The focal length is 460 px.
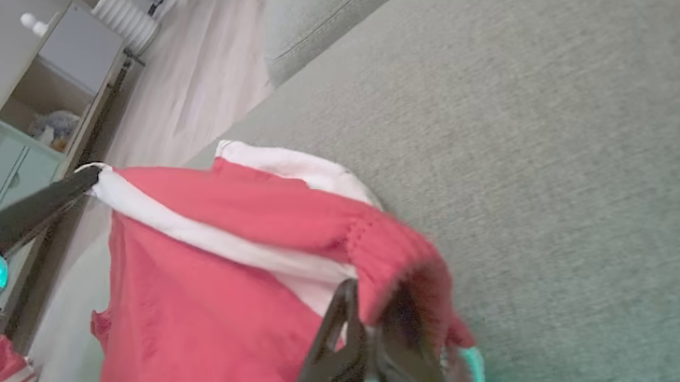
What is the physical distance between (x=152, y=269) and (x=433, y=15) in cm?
20.9

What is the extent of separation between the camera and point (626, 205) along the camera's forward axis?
0.132 metres

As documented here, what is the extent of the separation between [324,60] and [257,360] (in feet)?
0.789

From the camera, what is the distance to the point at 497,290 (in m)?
0.145

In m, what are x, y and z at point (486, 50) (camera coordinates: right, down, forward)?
(0.066, -0.062, 0.212)

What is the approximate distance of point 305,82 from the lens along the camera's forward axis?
35.0cm

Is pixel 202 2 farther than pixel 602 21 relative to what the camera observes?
Yes

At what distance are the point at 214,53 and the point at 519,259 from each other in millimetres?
2146

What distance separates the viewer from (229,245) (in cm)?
18.6

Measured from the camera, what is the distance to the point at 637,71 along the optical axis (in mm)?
153

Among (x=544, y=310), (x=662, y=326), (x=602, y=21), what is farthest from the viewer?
(x=602, y=21)

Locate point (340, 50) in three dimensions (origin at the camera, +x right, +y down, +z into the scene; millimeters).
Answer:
(1, -96, 338)

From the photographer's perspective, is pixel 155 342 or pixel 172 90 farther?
pixel 172 90

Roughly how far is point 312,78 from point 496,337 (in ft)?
0.821

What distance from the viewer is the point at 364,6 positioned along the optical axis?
49.2cm

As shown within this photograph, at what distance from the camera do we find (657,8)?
0.530ft

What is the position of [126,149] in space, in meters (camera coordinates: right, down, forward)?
(-1.047, -0.195, 2.366)

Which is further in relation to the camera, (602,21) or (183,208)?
(183,208)

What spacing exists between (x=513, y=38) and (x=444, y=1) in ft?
0.253

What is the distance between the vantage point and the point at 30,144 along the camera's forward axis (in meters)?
2.249

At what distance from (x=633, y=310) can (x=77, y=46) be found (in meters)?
3.154

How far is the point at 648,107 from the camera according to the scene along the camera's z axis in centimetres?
14.3

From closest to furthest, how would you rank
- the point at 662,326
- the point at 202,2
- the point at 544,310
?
the point at 662,326, the point at 544,310, the point at 202,2
